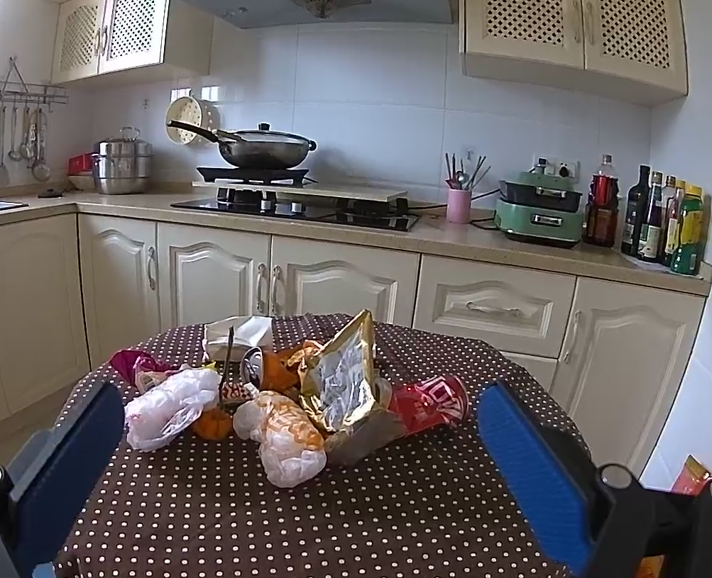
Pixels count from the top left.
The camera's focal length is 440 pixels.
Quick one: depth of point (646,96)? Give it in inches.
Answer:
Looking through the camera, point (646,96) is about 44.7 in away.
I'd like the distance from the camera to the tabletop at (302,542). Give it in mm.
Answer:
The range from the camera to the tabletop at (302,542) is 279 mm.
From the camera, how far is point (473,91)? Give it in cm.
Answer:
The z-distance from the camera to point (473,91) is 144.9 cm.
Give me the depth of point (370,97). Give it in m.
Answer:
Along the camera's viewing axis, point (370,97) is 1.549 m out.
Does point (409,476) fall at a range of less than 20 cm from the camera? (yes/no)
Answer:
No
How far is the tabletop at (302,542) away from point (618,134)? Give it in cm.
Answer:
The 3D distance between the tabletop at (302,542) and point (618,134) comes to 163.7 cm.
